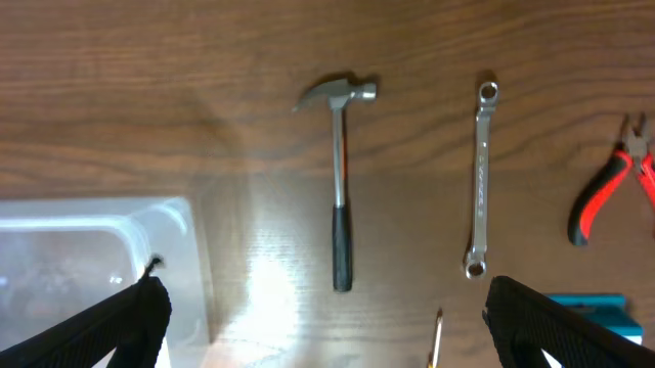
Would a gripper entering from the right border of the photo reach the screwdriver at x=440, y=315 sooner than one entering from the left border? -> Yes.
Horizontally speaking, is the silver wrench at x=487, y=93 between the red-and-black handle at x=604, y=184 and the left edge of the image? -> Yes.
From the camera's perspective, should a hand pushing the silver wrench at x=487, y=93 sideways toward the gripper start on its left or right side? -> Right.
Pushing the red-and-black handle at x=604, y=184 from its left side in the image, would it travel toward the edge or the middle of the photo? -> The edge.
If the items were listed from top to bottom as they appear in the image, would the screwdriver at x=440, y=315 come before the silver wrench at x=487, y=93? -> No.
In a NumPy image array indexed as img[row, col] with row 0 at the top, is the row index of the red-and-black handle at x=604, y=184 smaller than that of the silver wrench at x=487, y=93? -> No.
